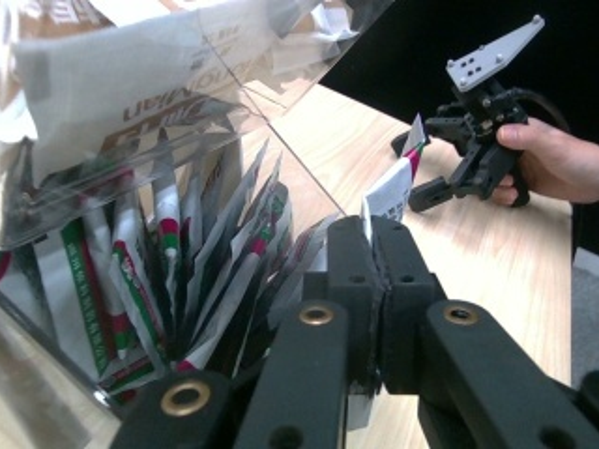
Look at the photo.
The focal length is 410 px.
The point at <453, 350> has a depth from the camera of 0.06 m.
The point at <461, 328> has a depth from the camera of 0.07 m.
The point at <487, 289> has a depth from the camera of 0.31 m.
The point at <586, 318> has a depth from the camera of 1.34 m.
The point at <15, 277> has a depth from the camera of 0.12 m.
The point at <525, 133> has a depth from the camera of 0.33 m.
